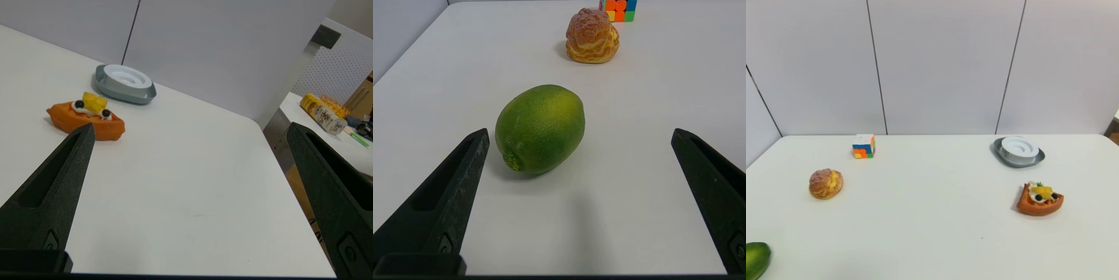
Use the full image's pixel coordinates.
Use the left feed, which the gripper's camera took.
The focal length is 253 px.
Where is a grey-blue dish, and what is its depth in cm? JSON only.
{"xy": [148, 97], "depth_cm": 53.8}
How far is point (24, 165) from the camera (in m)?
0.30
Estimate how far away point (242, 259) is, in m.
0.31
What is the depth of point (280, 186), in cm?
47.8
